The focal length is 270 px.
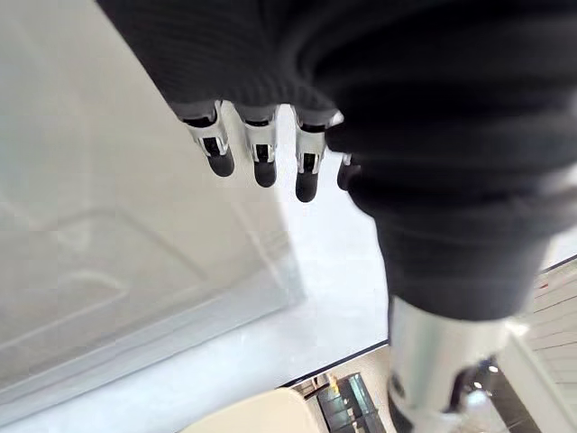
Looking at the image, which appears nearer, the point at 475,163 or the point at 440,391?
the point at 475,163

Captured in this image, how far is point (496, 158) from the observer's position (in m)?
0.04

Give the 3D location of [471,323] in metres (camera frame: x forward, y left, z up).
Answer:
(0.069, -0.045, -0.025)

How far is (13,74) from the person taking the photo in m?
0.10

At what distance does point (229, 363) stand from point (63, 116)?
43.5cm

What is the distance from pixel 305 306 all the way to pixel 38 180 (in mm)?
410

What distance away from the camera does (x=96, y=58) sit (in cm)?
10.6

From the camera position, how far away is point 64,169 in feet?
0.45

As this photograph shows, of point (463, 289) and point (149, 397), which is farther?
point (149, 397)

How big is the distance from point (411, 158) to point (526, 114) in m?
0.02

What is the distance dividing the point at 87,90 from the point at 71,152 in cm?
3.5

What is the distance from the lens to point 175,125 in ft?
0.45

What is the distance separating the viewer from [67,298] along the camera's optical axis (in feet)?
0.70

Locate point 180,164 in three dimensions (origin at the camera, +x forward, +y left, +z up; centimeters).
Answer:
(15.8, 6.6, 3.6)

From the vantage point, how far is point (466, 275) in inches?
2.41

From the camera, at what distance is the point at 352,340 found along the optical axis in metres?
0.45

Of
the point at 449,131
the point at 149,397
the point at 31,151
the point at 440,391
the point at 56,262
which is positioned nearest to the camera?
the point at 449,131

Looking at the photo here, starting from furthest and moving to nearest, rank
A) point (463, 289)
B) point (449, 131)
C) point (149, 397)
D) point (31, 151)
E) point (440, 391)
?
point (149, 397)
point (31, 151)
point (440, 391)
point (463, 289)
point (449, 131)

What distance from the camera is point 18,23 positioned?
90 mm

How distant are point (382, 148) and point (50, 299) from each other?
267 millimetres

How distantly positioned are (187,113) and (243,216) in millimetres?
126

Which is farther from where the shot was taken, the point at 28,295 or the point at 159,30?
the point at 28,295

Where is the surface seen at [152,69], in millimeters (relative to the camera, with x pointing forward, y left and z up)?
(66, 35, 38)
